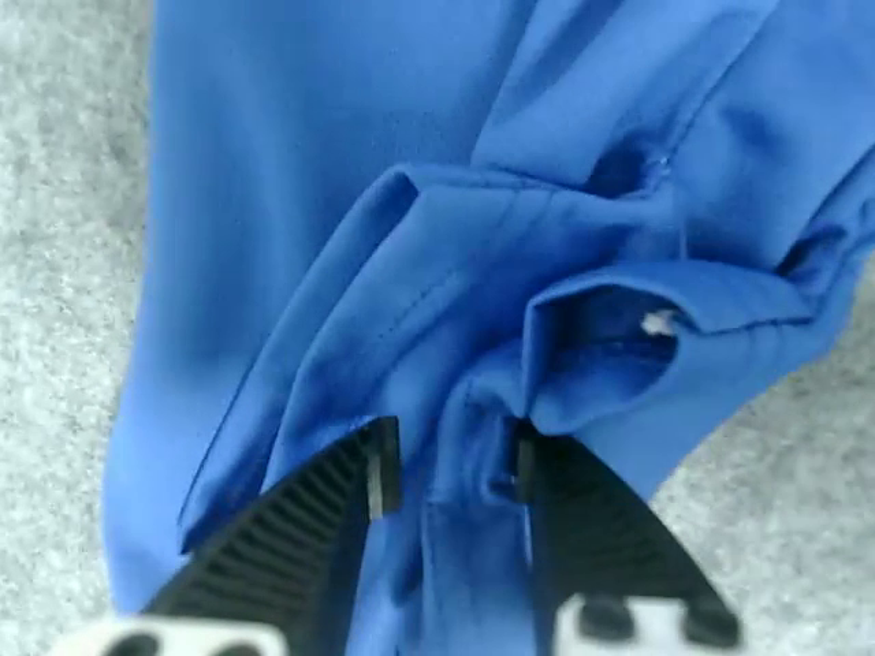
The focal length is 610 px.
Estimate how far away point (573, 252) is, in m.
0.117
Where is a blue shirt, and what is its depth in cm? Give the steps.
Position in the image: (274, 205)
Opposite edges: (137, 328), (840, 328)
Size in the image = 840 - 137 = 703 px
True size ≈ 14.1 cm
Distance = focal length · true size / size in the image = 610 · 14.1 / 703 = 12.2 cm
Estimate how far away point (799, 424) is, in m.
0.133
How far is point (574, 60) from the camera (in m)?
0.108
